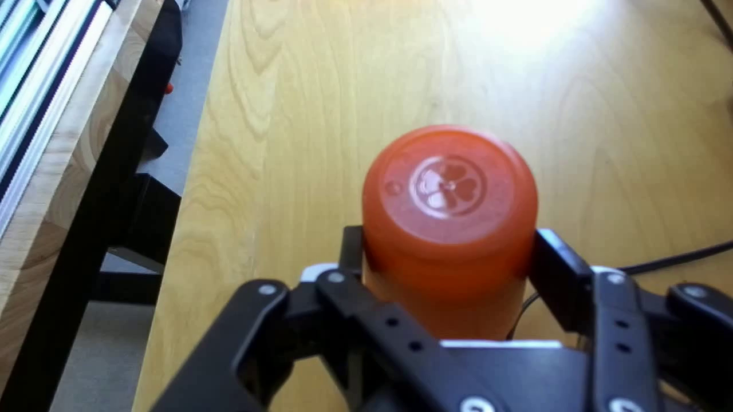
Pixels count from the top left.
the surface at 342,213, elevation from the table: 0.000 m.
